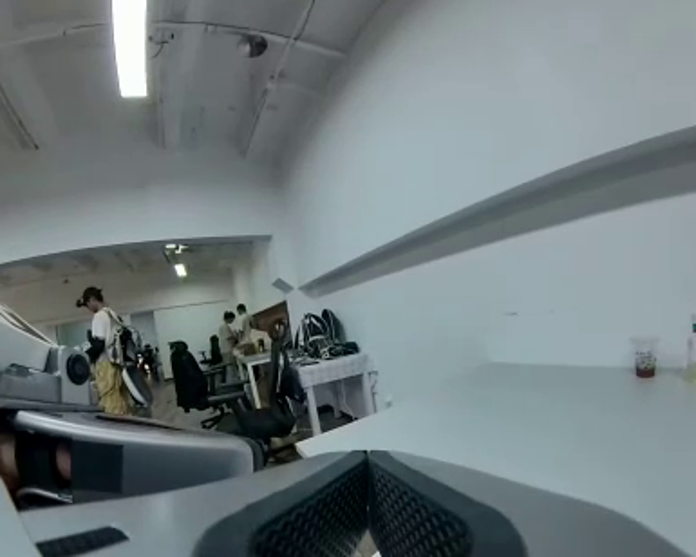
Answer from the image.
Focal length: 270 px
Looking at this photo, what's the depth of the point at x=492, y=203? approx. 1.08 m
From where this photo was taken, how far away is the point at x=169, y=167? approx. 2.53 m
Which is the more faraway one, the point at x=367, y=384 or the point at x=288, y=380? the point at x=367, y=384
